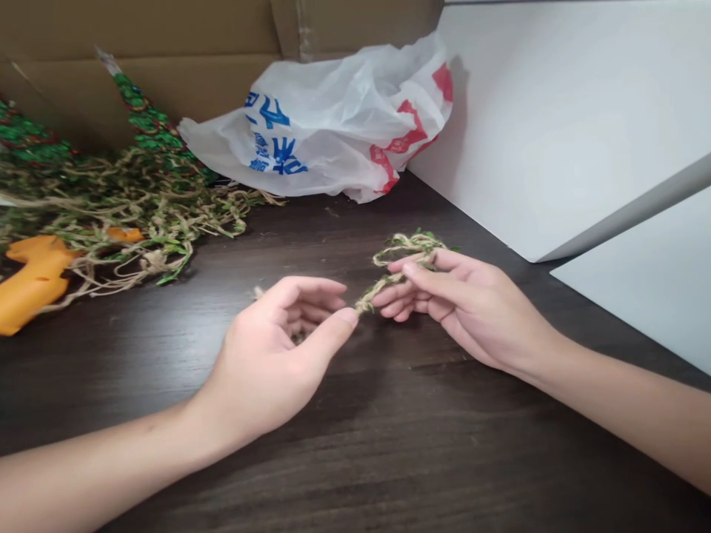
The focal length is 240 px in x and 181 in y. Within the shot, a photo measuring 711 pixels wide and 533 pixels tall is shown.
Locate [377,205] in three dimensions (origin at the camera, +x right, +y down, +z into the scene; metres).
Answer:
(0.032, -0.124, 0.371)

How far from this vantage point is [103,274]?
242 mm

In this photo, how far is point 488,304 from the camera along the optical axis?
0.518 feet

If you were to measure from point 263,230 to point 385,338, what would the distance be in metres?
0.237

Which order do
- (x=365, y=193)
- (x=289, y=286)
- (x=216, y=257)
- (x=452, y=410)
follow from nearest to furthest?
(x=289, y=286) < (x=452, y=410) < (x=216, y=257) < (x=365, y=193)

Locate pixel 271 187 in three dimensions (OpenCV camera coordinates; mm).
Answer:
(-123, -150, 329)

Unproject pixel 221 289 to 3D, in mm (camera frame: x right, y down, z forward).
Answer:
(-145, 33, 239)

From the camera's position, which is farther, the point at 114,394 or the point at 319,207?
the point at 319,207

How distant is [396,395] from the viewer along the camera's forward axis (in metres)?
0.185

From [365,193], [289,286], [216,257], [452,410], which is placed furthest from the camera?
[365,193]

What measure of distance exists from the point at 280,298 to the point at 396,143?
27.6cm

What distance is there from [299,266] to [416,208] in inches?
8.63

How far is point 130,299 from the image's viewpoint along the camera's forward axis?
0.226 meters

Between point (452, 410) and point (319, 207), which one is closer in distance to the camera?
point (452, 410)

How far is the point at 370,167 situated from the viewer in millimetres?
312

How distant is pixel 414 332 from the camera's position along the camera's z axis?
22.4cm

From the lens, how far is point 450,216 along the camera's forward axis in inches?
14.26

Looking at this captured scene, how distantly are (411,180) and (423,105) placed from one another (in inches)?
6.57

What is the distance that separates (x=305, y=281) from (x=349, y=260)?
0.118 meters

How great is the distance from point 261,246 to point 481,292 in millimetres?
243

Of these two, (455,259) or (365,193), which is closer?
(455,259)

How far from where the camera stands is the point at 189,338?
0.663 ft

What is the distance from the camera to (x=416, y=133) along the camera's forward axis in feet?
0.865
